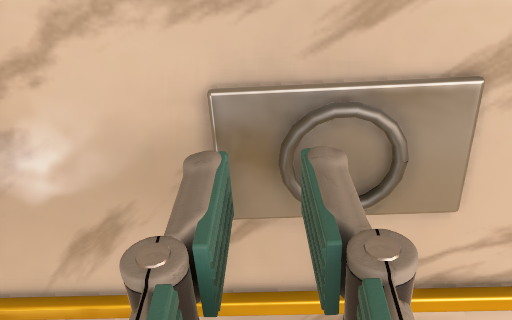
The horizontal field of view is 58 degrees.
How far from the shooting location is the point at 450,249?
8.27 inches

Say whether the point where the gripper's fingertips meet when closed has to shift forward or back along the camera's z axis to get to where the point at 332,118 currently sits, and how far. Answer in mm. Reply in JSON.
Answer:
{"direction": "forward", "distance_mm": 32}

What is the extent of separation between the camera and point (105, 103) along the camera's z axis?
17.7cm

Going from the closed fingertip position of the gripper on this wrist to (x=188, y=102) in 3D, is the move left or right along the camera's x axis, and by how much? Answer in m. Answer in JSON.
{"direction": "left", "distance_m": 0.029}

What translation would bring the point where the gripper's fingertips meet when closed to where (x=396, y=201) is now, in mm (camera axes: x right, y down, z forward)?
(55, 3, 57)

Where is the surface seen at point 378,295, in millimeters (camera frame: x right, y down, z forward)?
(24, 26, 90)

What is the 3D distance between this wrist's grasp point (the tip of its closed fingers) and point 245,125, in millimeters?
49

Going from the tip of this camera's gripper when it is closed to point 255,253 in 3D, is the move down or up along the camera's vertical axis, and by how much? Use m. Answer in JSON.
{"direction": "down", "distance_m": 0.028}

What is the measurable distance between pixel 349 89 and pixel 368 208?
0.179ft

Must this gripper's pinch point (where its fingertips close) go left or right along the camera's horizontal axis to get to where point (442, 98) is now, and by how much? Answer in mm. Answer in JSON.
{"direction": "right", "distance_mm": 64}

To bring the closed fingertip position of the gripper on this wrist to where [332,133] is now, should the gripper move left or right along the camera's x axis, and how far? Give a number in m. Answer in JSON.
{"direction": "right", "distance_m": 0.026}

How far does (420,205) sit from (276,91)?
7.9 cm

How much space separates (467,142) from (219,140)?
0.310ft

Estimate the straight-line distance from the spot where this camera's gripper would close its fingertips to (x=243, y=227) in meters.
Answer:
0.073

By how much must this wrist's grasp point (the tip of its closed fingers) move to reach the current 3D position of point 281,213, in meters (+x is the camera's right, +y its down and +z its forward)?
(0.007, 0.008, 0.061)

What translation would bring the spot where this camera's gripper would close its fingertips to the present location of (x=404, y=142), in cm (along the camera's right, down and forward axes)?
(5.1, -2.1, 3.6)

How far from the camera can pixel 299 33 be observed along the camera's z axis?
6.35 inches

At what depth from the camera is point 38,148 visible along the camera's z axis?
188 millimetres

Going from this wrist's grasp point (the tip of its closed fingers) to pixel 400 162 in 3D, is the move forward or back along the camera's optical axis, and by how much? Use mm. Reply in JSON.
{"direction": "forward", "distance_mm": 40}

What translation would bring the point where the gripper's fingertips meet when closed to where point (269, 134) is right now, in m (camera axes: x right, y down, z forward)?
(0.002, -0.024, 0.042)
